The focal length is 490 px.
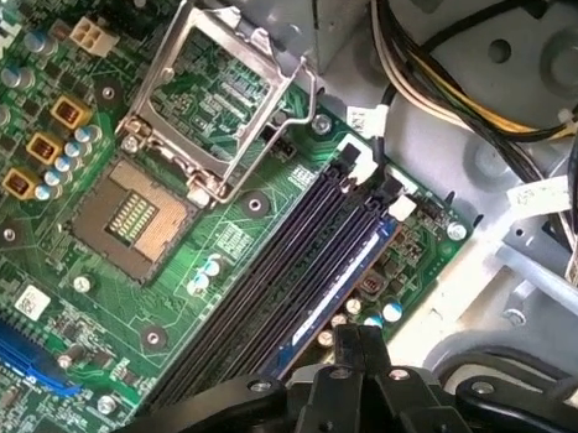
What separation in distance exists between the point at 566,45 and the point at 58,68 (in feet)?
0.689

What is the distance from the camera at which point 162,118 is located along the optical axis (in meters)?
0.195

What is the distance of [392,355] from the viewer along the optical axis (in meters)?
0.225

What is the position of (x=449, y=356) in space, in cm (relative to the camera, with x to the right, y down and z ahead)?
(7.6, 6.6, 22.5)

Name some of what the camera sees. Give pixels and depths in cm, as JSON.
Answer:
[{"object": "ram", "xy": [342, 288], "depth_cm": 18.0}]

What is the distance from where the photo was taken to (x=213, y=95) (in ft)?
0.654

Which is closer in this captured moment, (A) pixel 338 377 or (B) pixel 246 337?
(A) pixel 338 377

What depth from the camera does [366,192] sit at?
197 millimetres

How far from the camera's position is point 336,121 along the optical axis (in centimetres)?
19.8

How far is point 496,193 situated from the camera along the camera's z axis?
0.682 ft

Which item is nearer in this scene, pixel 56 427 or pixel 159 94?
pixel 159 94

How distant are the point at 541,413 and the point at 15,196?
0.657ft

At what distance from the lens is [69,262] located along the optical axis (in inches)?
8.50

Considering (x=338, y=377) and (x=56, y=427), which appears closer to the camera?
(x=338, y=377)

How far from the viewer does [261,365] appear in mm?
213

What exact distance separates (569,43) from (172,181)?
0.177 metres

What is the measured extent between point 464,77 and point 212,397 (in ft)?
0.531

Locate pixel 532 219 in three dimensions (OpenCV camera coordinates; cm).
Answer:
(10.5, 0.1, 20.3)
